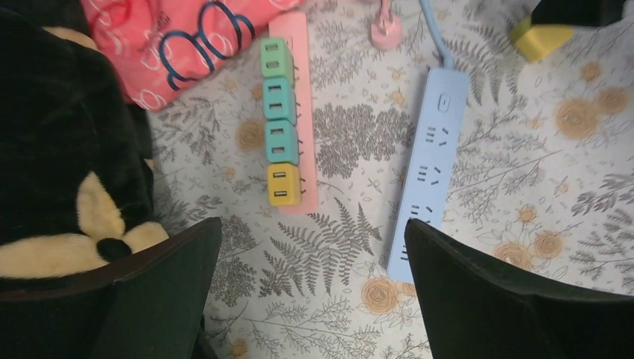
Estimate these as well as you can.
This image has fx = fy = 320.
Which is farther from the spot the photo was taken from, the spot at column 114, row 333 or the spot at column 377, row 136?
spot at column 377, row 136
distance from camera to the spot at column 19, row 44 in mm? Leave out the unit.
277
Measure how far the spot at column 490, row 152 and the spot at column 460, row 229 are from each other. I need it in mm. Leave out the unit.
91
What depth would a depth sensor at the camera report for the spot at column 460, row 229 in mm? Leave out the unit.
353
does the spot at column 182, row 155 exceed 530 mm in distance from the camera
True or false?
false
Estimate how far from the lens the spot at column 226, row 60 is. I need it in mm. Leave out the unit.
375
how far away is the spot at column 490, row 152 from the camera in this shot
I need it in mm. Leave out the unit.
356
